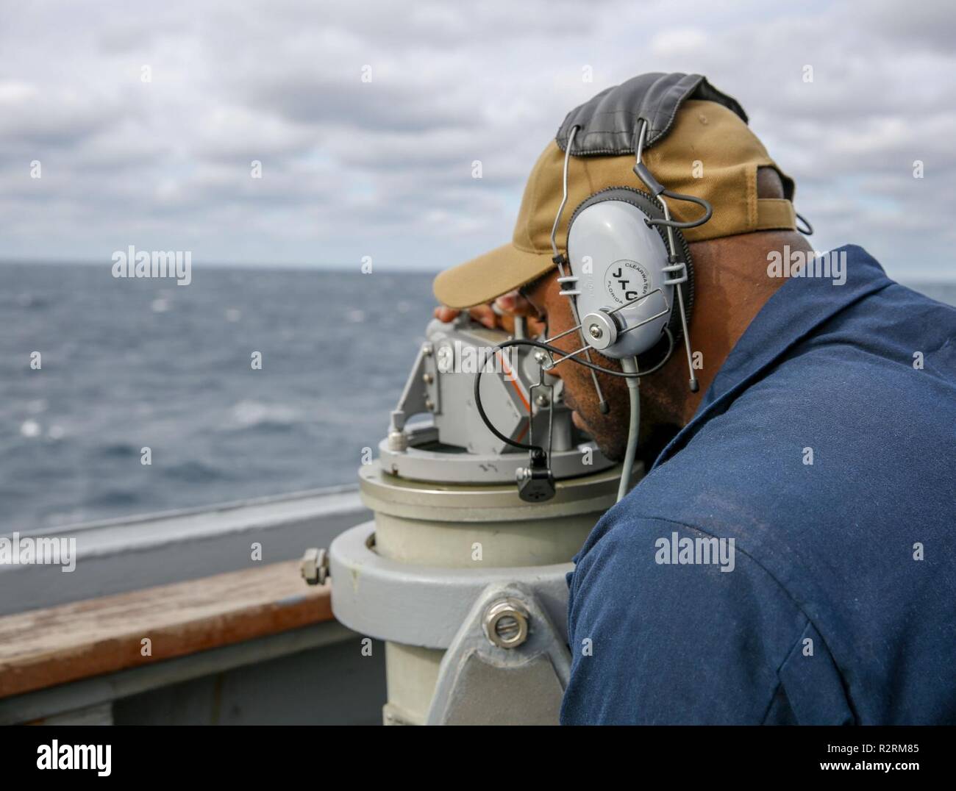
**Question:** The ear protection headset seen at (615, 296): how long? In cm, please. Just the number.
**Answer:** 24.5

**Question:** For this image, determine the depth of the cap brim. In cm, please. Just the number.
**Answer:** 112.9

